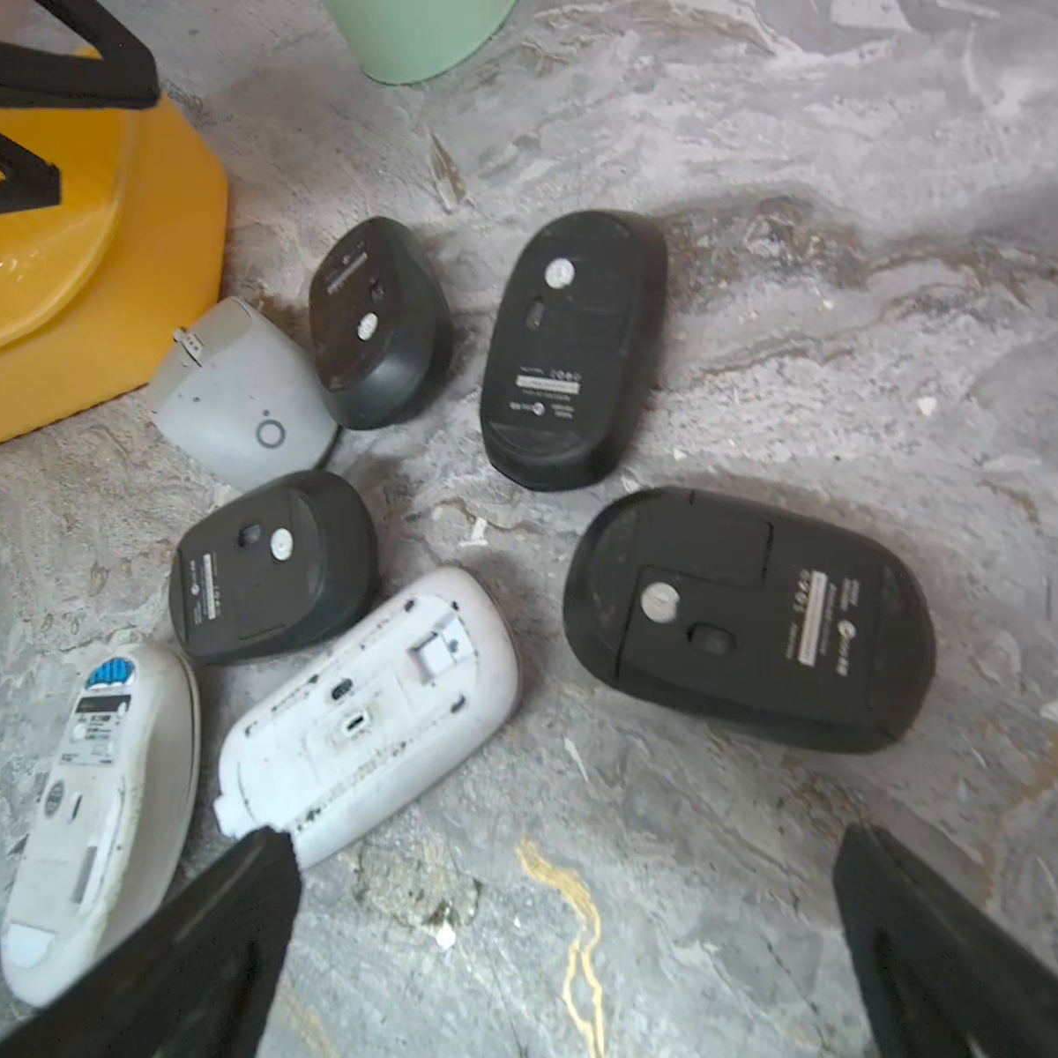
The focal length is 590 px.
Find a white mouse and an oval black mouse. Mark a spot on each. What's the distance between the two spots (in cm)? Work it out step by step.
White mouse: pixel (102, 850), depth ≈ 19.0 cm
Oval black mouse: pixel (572, 354), depth ≈ 19.8 cm
Difference across the image ≈ 21.3 cm
Depth difference = 19.8 − 19.0 = 0.8 cm
Total distance = √(difference across the image² + depth difference²) = √(21.3² + 0.8²) = 21.3 cm
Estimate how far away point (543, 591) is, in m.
0.210
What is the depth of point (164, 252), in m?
0.274
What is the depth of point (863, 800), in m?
0.162
